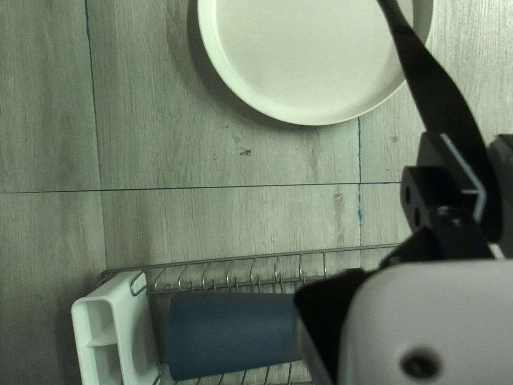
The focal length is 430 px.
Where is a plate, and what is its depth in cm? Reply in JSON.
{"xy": [299, 45], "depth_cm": 48.2}
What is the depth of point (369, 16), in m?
0.476
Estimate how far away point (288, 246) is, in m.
0.511
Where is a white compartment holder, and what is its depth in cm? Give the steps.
Location: (132, 356)
Opposite edges: (75, 337), (152, 326)
Size in pixels = √((152 − 75)² + (337 − 326)²) = 78 px
True size ≈ 8.8 cm
Distance = focal length × true size ÷ size in pixels = 430 × 8.8 ÷ 78 = 48.5 cm
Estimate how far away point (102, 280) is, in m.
0.525
